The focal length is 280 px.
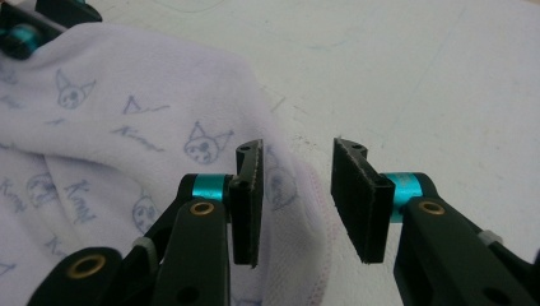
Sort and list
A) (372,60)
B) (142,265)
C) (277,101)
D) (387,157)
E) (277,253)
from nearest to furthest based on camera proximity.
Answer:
(142,265) → (277,253) → (387,157) → (277,101) → (372,60)

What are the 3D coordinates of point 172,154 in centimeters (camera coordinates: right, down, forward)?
(-5.5, 0.1, 15.8)

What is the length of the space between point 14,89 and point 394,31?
29.7 centimetres

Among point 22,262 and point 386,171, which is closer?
point 22,262

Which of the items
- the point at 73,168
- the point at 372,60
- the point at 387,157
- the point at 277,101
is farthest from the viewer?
the point at 372,60

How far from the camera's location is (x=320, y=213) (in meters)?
0.14

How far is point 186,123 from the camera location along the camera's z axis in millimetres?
168

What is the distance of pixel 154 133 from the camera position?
164mm

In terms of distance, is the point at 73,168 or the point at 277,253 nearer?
the point at 277,253

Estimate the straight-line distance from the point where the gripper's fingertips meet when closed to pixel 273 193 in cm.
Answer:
3.2

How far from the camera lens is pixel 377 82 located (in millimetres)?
216

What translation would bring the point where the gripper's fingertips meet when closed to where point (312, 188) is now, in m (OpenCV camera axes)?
(0.014, 0.012, 0.036)

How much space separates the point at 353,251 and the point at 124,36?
193 millimetres

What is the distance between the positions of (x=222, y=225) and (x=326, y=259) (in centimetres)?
7.9

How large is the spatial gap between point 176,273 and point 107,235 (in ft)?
0.33

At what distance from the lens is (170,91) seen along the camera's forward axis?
175 mm

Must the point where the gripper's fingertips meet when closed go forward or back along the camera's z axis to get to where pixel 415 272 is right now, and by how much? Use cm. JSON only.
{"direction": "back", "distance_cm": 4.7}

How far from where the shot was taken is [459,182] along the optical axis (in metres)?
0.17

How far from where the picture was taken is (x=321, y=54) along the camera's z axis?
236 mm

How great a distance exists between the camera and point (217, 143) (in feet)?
0.53

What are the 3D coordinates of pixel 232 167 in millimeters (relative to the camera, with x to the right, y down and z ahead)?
(-21, 8, 153)

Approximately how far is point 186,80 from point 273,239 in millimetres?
113

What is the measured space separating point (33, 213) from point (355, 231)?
159 mm

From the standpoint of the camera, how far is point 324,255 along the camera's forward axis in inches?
4.87

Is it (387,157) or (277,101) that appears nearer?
(387,157)

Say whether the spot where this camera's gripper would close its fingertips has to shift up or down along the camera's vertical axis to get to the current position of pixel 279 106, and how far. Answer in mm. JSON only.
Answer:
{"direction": "up", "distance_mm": 40}

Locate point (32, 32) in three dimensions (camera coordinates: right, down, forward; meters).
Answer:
(-0.145, -0.073, 0.168)
